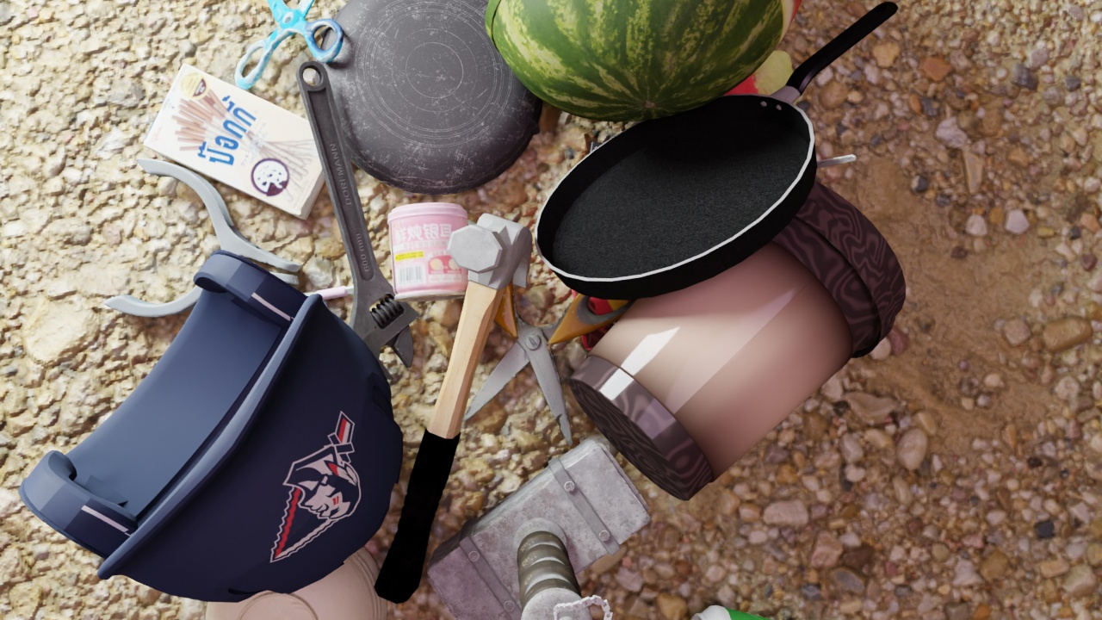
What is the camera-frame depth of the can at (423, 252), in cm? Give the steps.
Edge pixels: (427, 202), (427, 300)
True size parallel to the image plane ≈ 8.2 cm
Size in pixels = 300 - 202 = 98 px
Focal length ≈ 790 px
Distance from the camera = focal length × true size / size in pixels = 790 × 8.2 / 98 = 66.1 cm
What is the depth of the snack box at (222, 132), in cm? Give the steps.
Edge pixels: (162, 104), (324, 180)
True size parallel to the image plane ≈ 15.8 cm
Size in pixels = √((324 - 162)² + (180 - 104)²) = 179 px
Distance from the camera = focal length × true size / size in pixels = 790 × 15.8 / 179 = 69.7 cm
